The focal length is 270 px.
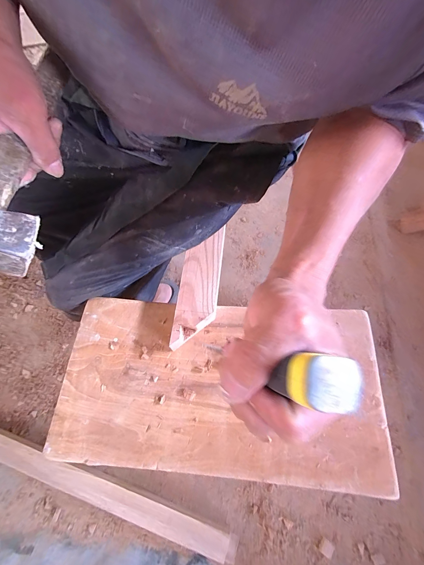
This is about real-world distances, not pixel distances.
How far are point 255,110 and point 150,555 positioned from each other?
3.129ft

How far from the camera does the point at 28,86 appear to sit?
0.228 metres

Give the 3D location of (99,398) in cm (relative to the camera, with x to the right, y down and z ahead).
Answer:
(-16.3, 16.8, 38.4)

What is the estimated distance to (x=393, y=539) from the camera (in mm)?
681

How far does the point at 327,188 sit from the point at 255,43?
0.120 meters

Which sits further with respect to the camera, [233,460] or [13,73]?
[233,460]

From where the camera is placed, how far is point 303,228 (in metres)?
0.225

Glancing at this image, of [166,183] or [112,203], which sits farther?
[112,203]

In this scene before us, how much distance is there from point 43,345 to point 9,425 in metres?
0.245

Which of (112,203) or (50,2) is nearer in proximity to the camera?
(50,2)

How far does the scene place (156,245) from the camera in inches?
15.69

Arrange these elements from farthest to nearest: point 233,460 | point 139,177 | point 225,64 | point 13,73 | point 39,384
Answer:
1. point 39,384
2. point 139,177
3. point 233,460
4. point 13,73
5. point 225,64

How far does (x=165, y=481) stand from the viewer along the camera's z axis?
74.1 centimetres

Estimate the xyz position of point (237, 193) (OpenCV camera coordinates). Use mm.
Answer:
(33, -115, 345)

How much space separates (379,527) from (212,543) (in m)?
0.443

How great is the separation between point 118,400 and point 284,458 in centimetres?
23.9

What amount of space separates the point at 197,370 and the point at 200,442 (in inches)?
3.69

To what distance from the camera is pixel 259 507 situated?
704 mm

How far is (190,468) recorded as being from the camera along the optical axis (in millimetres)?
349

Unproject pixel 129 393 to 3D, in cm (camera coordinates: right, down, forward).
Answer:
(-12.0, 16.2, 38.7)

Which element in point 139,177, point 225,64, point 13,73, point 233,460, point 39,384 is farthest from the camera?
point 39,384

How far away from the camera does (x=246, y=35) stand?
177mm

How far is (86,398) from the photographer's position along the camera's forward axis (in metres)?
0.383
